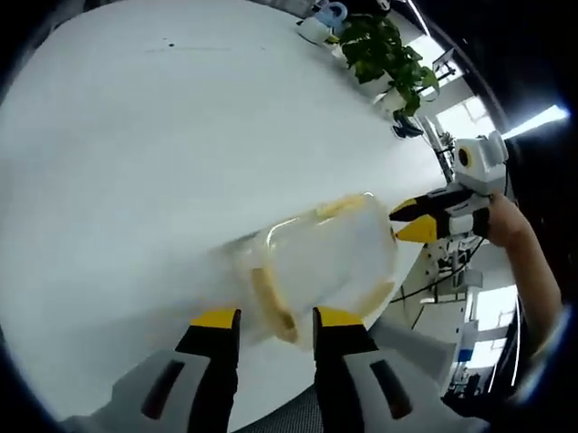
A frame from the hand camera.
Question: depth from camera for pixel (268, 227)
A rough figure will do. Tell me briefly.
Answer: Looks like 21 cm.

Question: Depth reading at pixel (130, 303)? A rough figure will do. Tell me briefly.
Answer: Its depth is about 11 cm.

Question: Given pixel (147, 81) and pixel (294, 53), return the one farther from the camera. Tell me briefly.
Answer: pixel (294, 53)

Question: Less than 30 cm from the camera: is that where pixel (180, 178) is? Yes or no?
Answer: Yes

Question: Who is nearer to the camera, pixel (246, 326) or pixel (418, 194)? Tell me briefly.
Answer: Looks like pixel (246, 326).

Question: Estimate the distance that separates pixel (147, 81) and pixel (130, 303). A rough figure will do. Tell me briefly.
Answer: Roughly 27 cm.

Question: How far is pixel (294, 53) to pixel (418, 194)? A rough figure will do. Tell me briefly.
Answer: Around 57 cm, point to point.

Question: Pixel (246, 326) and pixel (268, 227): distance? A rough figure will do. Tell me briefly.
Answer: ~11 cm

